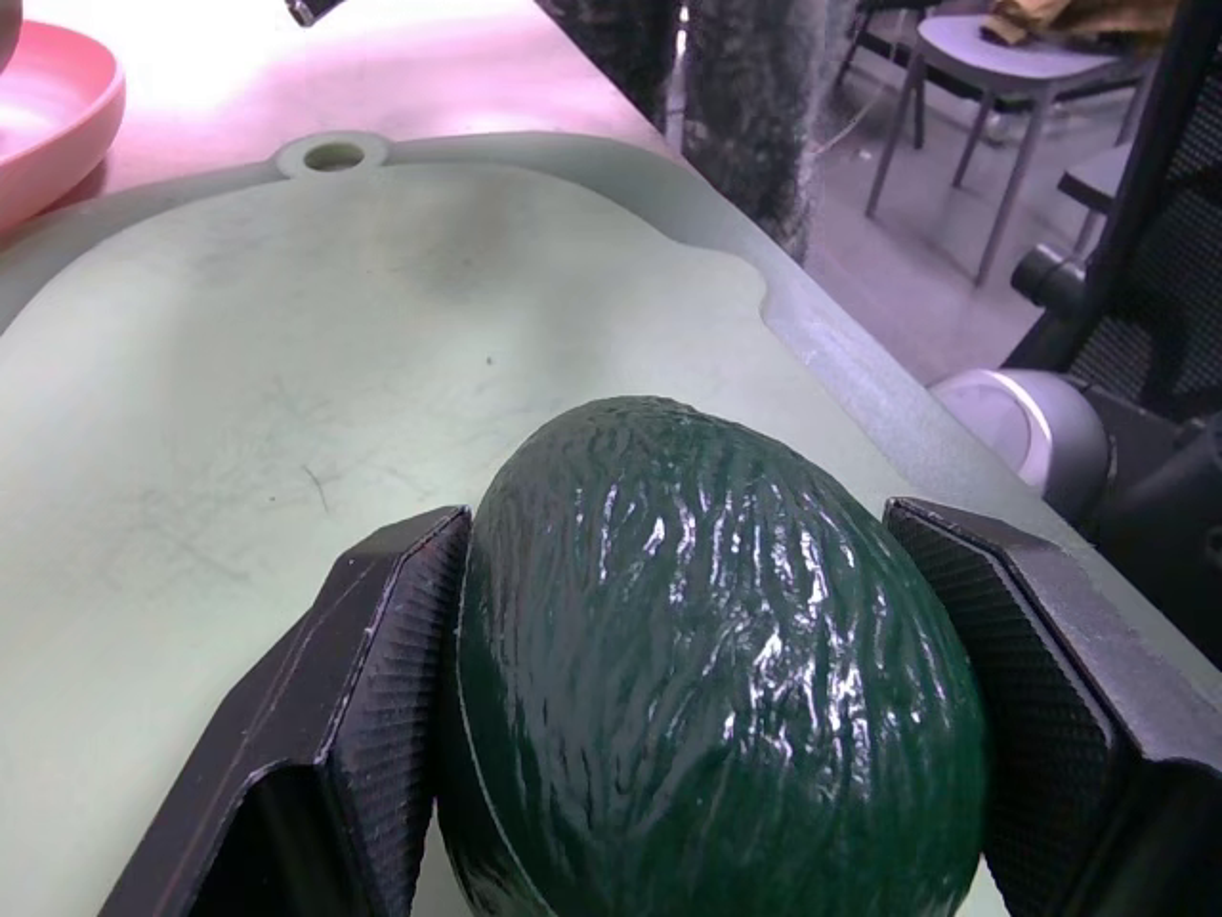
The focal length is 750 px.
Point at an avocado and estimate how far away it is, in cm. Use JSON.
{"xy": [715, 715], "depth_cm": 6.0}
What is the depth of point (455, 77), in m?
0.31
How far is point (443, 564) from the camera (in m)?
0.09
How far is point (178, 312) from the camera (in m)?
0.18
